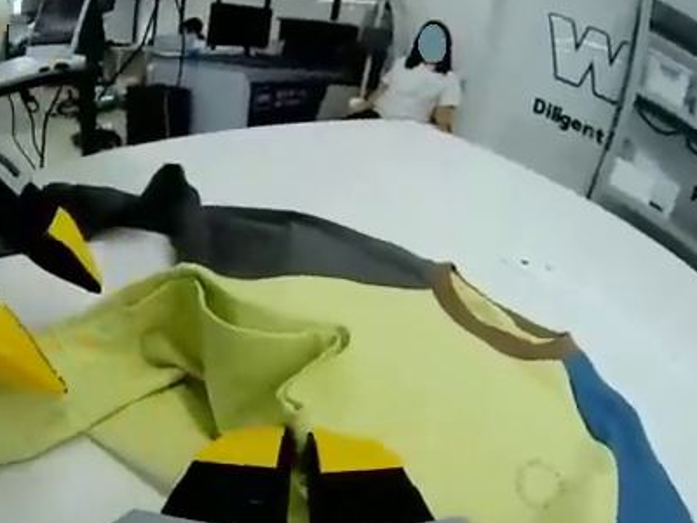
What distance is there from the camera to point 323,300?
0.795 ft

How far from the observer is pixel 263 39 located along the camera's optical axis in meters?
2.458

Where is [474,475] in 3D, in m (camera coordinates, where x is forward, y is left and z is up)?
(0.153, -0.066, -0.104)

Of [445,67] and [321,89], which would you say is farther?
[321,89]

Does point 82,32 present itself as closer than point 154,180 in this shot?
No

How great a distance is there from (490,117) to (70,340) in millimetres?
2644

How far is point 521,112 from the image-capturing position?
2.167m

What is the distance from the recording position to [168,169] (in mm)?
262

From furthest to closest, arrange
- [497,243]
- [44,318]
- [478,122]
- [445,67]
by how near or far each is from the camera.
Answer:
[478,122] → [445,67] → [497,243] → [44,318]

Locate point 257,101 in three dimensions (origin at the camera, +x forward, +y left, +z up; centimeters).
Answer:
(188.0, 48.9, 89.7)

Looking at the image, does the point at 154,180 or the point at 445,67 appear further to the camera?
the point at 445,67

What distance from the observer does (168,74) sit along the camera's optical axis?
2.112 m

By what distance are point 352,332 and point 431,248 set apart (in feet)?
0.517

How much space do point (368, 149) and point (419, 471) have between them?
1.806 ft

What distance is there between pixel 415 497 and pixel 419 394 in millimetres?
128

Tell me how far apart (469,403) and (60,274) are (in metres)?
0.239

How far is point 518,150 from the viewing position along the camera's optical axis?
7.449ft

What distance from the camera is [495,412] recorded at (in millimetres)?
190

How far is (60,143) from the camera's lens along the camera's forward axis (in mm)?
2345

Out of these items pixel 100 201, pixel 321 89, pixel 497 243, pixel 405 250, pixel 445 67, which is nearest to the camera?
pixel 100 201

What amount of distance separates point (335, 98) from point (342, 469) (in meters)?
2.392

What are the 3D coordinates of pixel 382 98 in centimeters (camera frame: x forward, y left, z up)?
(203.2, -22.5, 95.9)

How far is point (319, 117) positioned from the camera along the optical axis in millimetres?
2201
